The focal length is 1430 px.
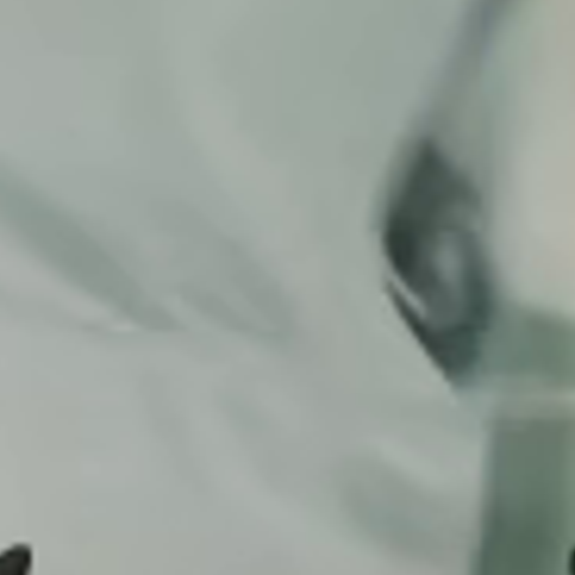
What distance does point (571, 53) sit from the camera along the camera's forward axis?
211 millimetres

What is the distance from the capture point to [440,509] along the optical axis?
0.930 ft

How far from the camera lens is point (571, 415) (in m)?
0.254

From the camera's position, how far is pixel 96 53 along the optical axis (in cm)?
24.8

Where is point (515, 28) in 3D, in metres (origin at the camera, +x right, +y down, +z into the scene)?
(0.034, -0.038, 0.212)

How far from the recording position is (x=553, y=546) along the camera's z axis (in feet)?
0.904

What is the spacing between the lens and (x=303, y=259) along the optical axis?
25.8 cm

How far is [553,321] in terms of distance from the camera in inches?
9.55

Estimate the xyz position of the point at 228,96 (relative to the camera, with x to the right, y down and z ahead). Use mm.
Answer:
(-10, -32, 242)

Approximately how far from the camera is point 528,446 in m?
0.263

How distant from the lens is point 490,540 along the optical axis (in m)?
0.283

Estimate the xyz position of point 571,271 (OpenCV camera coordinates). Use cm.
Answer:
(4.7, -0.3, 23.5)

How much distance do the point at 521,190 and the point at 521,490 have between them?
0.068m
